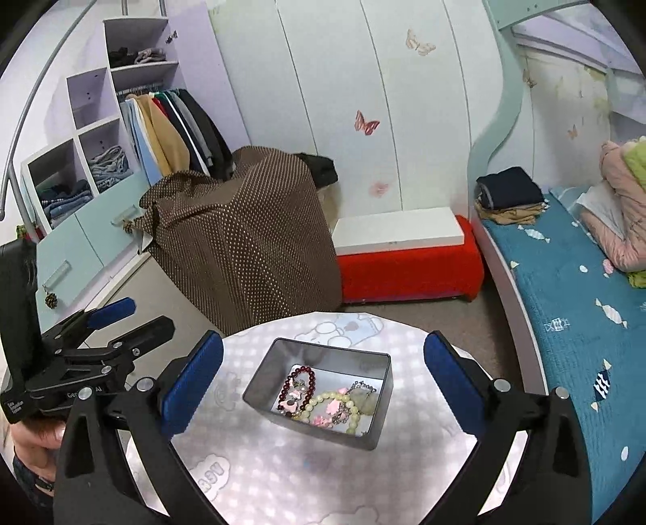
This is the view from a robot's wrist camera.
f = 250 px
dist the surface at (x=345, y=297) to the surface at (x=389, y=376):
103.0 cm
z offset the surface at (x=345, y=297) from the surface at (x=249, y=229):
60.3 cm
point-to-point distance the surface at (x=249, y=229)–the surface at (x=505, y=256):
89.4 cm
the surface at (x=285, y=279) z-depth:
75.1 cm
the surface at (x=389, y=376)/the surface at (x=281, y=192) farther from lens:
The surface at (x=281, y=192)
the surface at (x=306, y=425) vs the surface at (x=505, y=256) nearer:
The surface at (x=306, y=425)
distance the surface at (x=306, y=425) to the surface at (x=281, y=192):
70.6 cm
